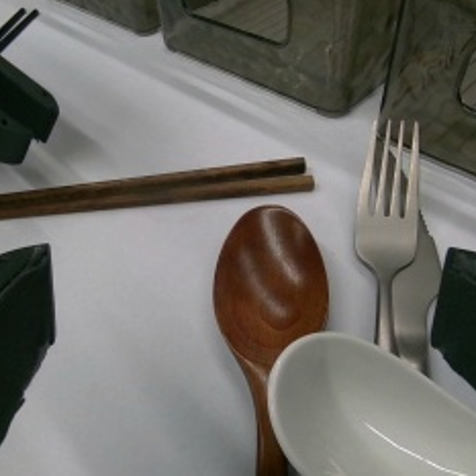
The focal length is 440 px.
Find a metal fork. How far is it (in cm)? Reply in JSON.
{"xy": [387, 227], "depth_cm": 17.6}
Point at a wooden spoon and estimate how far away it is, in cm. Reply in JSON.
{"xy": [272, 276], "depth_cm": 15.8}
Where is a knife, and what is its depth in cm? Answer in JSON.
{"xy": [419, 276], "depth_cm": 16.3}
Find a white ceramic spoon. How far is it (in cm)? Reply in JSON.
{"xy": [364, 419], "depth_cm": 12.0}
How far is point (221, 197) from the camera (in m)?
0.21
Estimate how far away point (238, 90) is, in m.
0.27
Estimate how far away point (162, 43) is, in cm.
31.7
